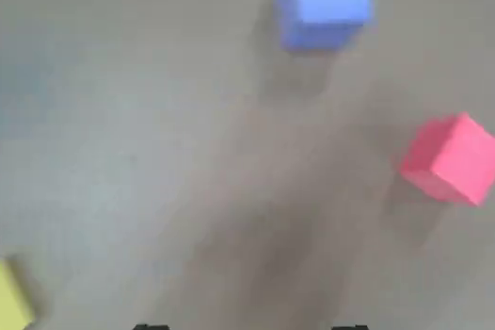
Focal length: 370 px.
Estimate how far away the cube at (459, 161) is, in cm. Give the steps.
Real span ≈ 8.3 cm
Opposite edges: (417, 136), (493, 181)
Apparent span = sqrt((493 - 417)^2 + (181 - 136)^2) = 88 px
Depth = focal length * real span / apparent span = 370 * 8.3 / 88 = 34.9 cm
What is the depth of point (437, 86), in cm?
37.8
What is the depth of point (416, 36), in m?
0.366
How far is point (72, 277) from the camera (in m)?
0.315
